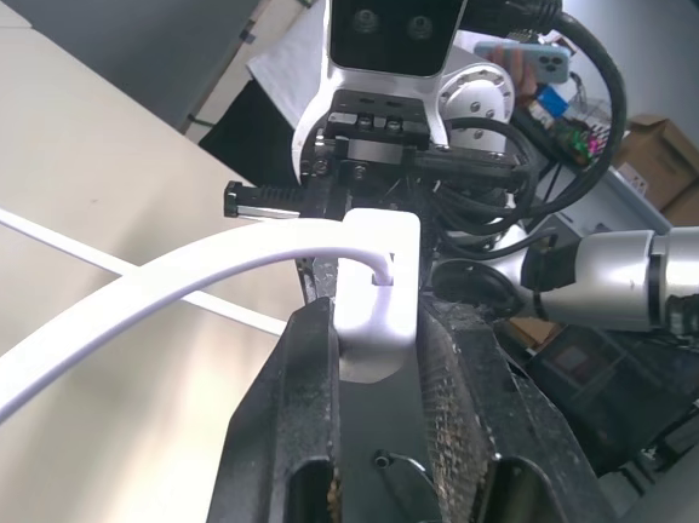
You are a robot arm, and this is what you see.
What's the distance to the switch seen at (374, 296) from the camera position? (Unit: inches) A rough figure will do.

Roughly 4 in.

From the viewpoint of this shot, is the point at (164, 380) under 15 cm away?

no

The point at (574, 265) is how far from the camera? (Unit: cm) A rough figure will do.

It's 30 cm away.

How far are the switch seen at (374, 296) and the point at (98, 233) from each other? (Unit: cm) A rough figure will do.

I get 30 cm.

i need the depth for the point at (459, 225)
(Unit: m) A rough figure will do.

0.21 m from the camera.

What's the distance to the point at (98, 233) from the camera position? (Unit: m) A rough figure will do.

Close to 0.33 m.

